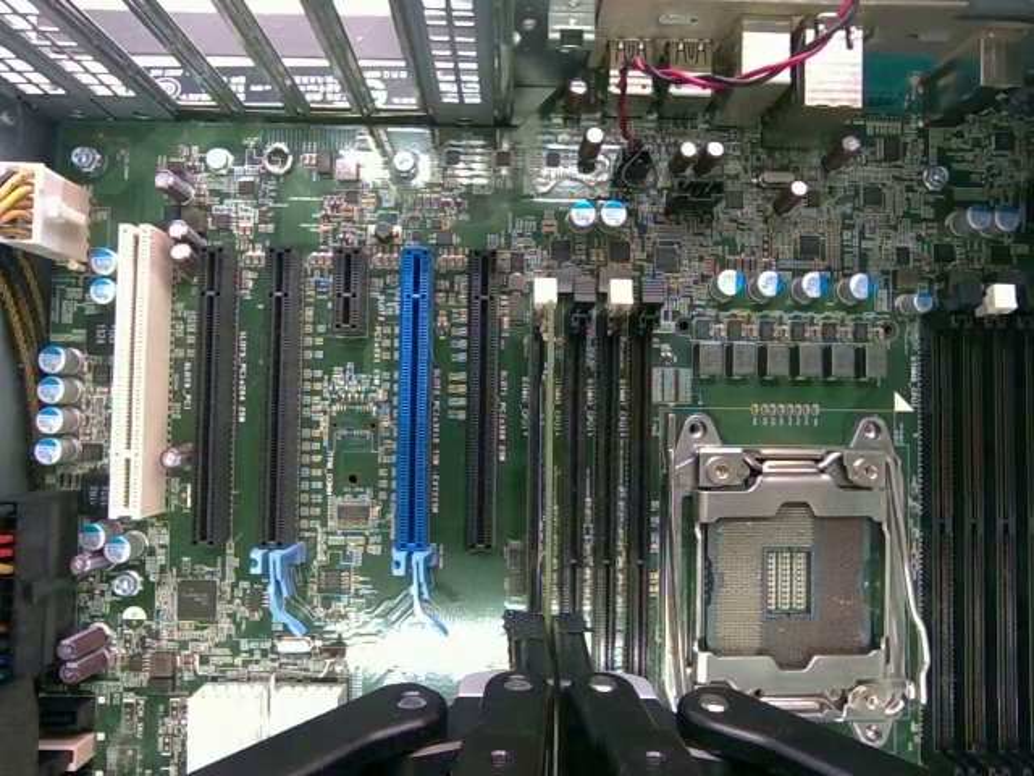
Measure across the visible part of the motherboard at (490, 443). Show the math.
Physical size ≈ 27.6 cm
Endpoints: (39, 450), (919, 438)
Apparent size = sqrt((919 - 39)^2 + (450 - 438)^2) = 880 px
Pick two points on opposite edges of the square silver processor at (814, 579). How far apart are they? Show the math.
Physical size ≈ 7.9 cm
Endpoints: (662, 577), (911, 581)
Apparent size = sqrt((911 - 662)^2 + (581 - 577)^2) = 249 px
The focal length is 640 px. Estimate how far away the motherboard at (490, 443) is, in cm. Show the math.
Depth = focal length * physical size / apparent size = 640 * 27.6 / 880 = 20.1 cm
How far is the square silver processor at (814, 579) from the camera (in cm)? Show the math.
Depth = focal length * physical size / apparent size = 640 * 7.9 / 249 = 20.3 cm
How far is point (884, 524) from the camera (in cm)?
19.9
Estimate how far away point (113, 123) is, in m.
0.203
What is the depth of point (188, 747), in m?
0.187
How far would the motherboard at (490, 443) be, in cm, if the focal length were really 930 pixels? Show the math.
Depth = focal length * physical size / apparent size = 930 * 27.6 / 880 = 29.2 cm
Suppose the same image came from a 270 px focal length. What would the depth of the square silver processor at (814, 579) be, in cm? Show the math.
Depth = focal length * physical size / apparent size = 270 * 7.9 / 249 = 8.6 cm
